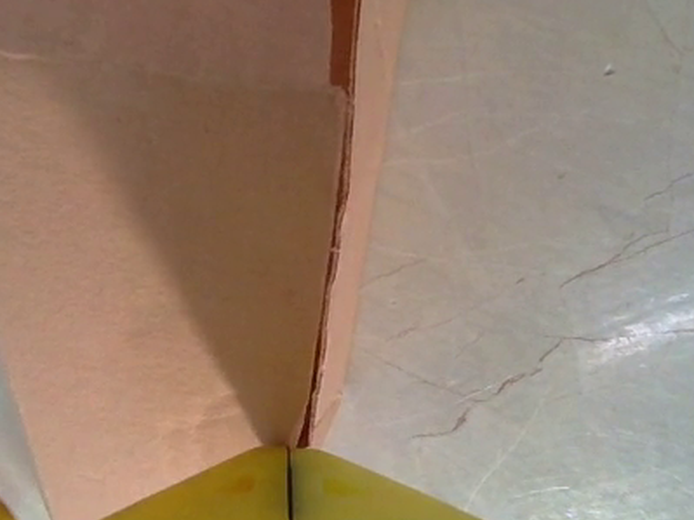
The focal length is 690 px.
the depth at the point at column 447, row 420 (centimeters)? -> 19.8 centimeters
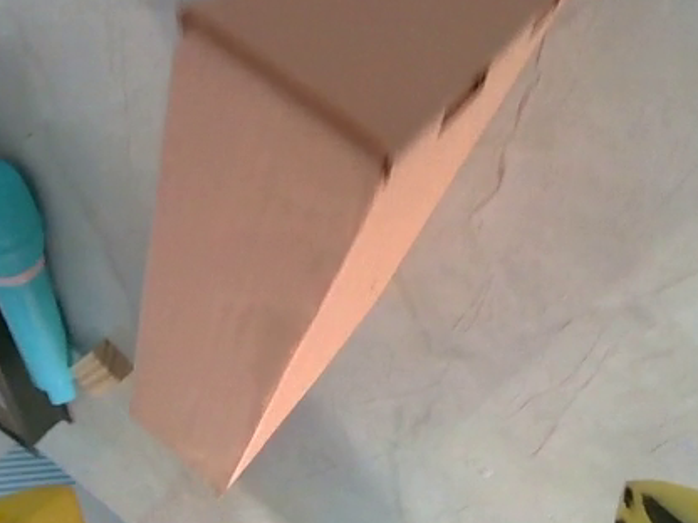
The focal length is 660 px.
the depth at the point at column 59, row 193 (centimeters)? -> 36.1 centimeters
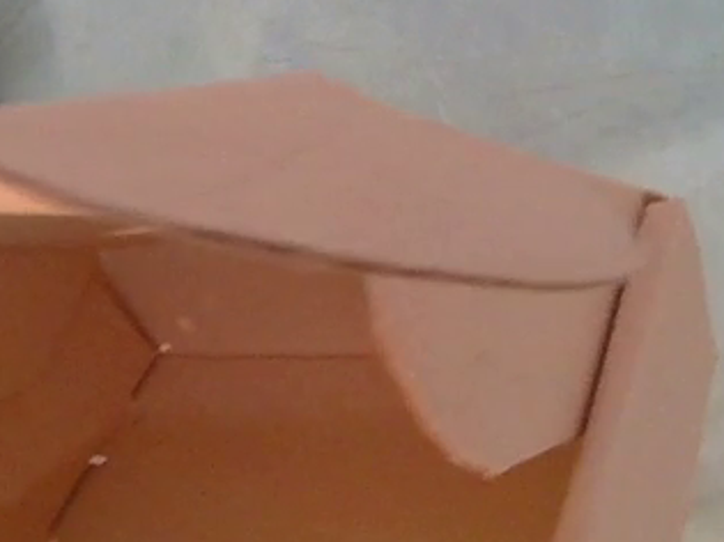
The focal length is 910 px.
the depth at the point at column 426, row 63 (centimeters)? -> 25.0 centimeters
